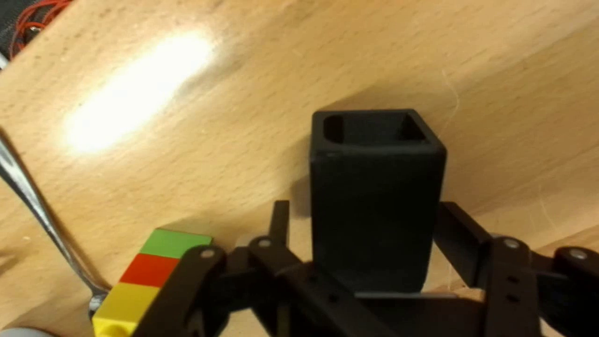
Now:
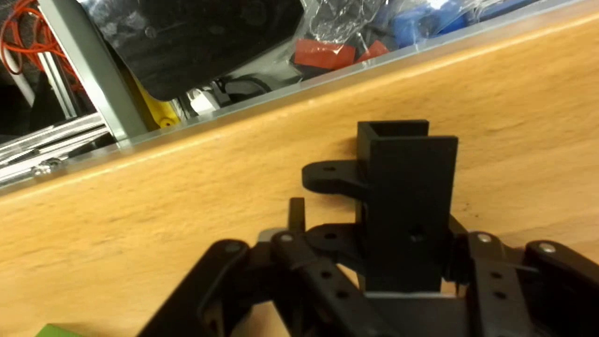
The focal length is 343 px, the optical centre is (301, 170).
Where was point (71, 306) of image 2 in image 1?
[186, 189]
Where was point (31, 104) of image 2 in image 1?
hidden
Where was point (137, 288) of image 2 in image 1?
[275, 127]
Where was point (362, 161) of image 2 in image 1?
moved
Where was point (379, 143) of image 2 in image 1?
moved
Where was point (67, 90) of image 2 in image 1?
hidden
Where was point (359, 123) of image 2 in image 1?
moved
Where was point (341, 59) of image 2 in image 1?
out of view
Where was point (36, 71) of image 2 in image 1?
hidden
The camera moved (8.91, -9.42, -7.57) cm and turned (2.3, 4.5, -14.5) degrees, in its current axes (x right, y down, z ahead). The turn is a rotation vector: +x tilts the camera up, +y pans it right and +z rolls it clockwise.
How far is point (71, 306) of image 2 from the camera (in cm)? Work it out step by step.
Same point in image 1: (186, 189)
Lens distortion: small
Without the rotation = (186, 189) rotated by (-2.3, -4.5, 14.5) degrees = (152, 170)
Shift in y = 170 - 306 = -136 px
Pixels from centre = 170 - 170 = 0 px
Depth = (focal length × move down - pixels from centre × move ahead) / shift = (343 × (-9.42) - 0 × (-7.57)) / (-136) = (-3231.06 - 0) / (-136) = -3231.06 / (-136) = 23.8 cm
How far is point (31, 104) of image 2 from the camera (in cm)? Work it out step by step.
Same point in image 1: hidden, so can't triangulate
Depth ≈ 115.2 cm
